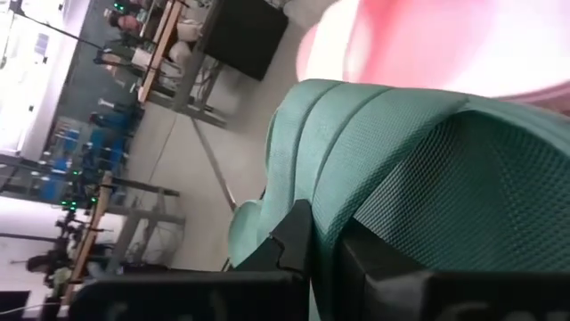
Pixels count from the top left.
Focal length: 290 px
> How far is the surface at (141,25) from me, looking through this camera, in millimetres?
2524
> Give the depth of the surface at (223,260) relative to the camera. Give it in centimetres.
227.6
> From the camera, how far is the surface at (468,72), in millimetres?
168
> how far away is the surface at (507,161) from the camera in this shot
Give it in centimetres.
9.9
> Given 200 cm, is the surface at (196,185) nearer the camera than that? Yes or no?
No.
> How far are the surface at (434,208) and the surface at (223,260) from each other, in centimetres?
236.1
